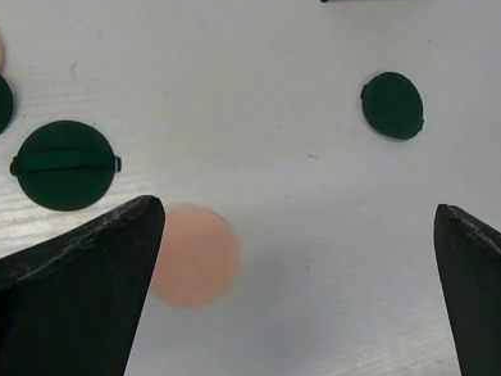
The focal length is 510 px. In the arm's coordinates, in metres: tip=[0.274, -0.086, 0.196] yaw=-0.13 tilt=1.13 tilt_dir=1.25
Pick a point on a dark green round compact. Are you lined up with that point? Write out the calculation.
Dark green round compact: at (390, 98)
Where the gripper would land if lowered straight down: (199, 238)
Gap right in the picture ~ 0.135 m
Gap up in the picture ~ 0.107 m
Picture right, in the arm's axes = (cos(yaw), sin(yaw)) = (cos(-0.13), sin(-0.13)) = (0.992, -0.130)
Picture up, in the arm's axes = (-sin(yaw), cos(yaw)) = (0.130, 0.992)
Move = gap right * picture right + gap up * picture up = 0.135 * (0.992, -0.130) + 0.107 * (0.130, 0.992) = (0.148, 0.089) m
Target = tip + move = (0.274, -0.086) + (0.148, 0.089) = (0.422, 0.003) m
Distance to move = sqrt(0.148**2 + 0.089**2) = 0.173 m
Lined up (within 0.02 m)? 0.173 >= 0.02, so no
